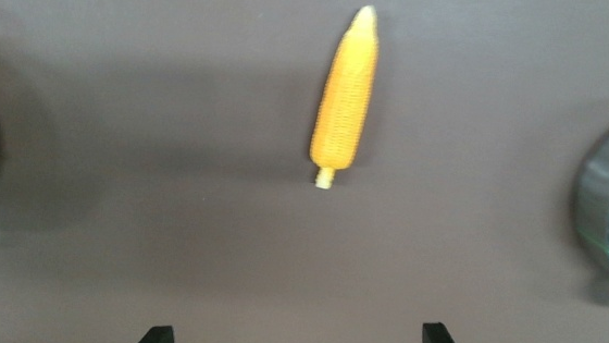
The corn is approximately 2 in in width.
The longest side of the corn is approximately 8 in.
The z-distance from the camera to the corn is 18 in.
